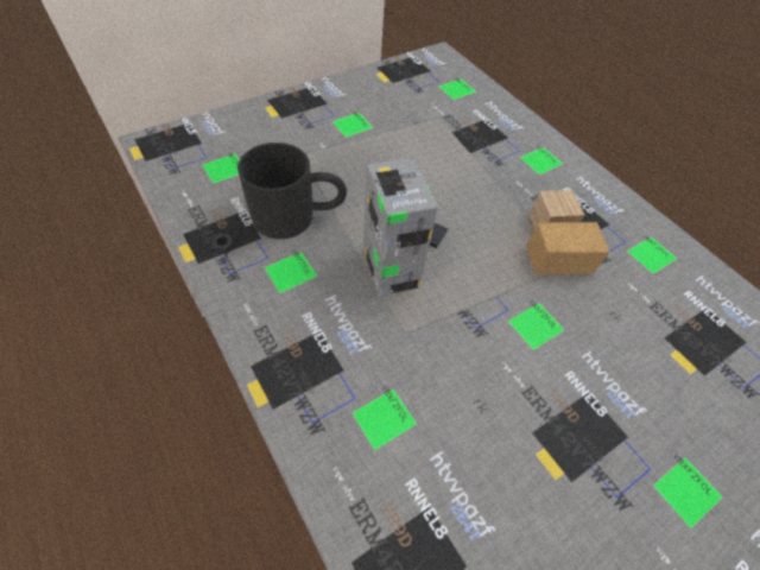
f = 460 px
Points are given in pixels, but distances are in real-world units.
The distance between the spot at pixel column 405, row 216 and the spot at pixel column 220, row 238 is 0.22 m.
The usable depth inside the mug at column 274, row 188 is 0.07 m.
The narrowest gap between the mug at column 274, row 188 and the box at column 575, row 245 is 0.20 m.
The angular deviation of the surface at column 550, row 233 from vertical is 90 deg.
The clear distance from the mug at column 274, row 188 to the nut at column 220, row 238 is 0.03 m.
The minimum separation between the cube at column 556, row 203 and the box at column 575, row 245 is 0.01 m.
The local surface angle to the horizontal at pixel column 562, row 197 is 0 deg.
